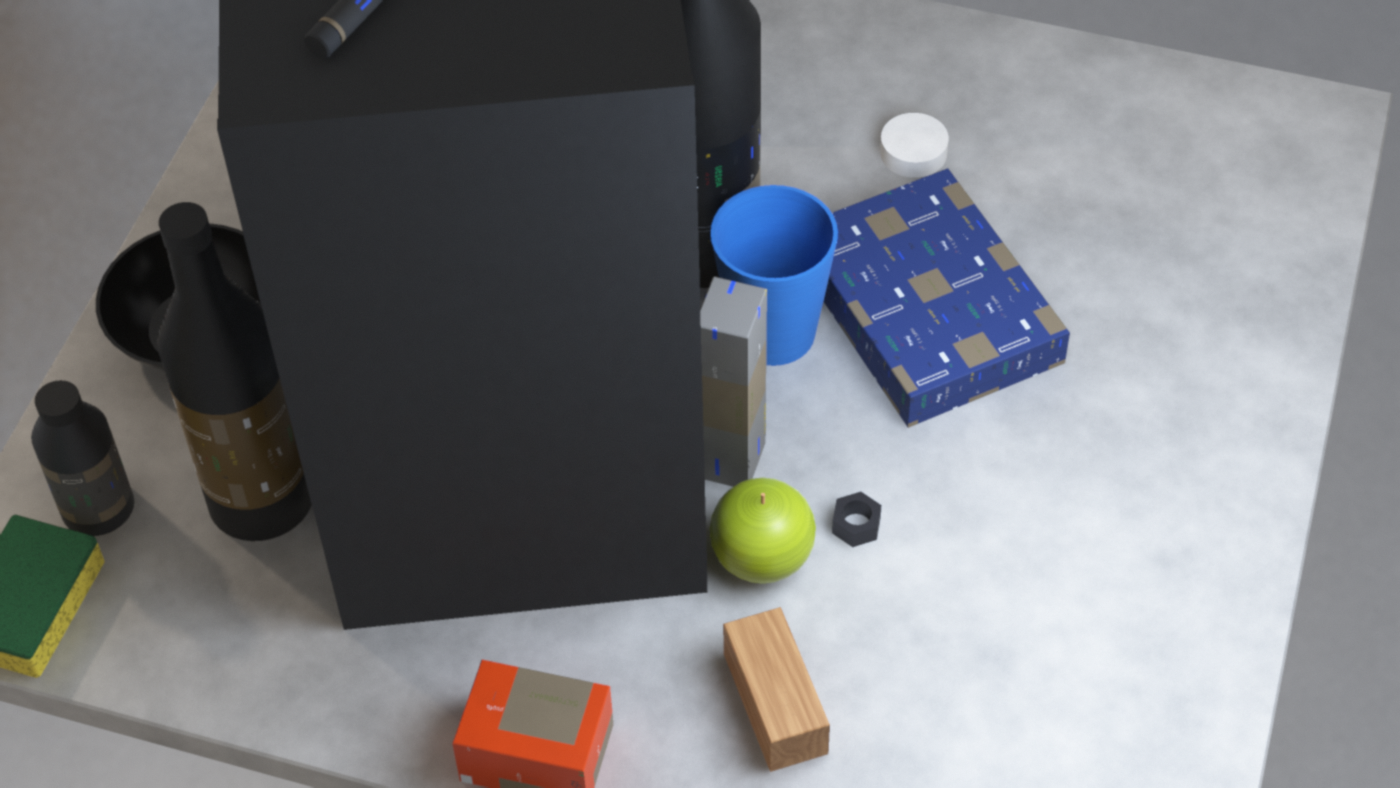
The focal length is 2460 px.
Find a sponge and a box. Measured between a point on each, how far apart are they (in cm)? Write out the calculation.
Sponge: at (41, 589), depth: about 167.5 cm
Box: at (937, 300), depth: about 180.5 cm
Offset across the image: about 65.5 cm
Depth offset = 180.5 - 167.5 = 13.0 cm
Straight-line distance = sqrt(offset across the image^2 + depth offset^2) = sqrt(65.5^2 + 13.0^2) = 66.8 cm
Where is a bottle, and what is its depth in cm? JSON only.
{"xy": [227, 389], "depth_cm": 159.3}
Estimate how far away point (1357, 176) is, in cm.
192.1
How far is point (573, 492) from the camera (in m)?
1.59
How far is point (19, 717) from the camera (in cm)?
256.3
